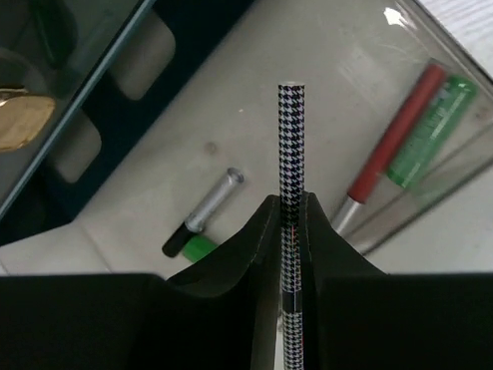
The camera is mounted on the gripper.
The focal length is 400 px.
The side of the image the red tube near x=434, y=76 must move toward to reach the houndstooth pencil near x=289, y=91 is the left.
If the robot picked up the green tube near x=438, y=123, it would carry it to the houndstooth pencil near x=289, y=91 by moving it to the left in the frame.
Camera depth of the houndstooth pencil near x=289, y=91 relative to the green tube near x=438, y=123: closer.
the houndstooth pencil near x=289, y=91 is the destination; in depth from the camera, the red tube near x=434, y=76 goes closer
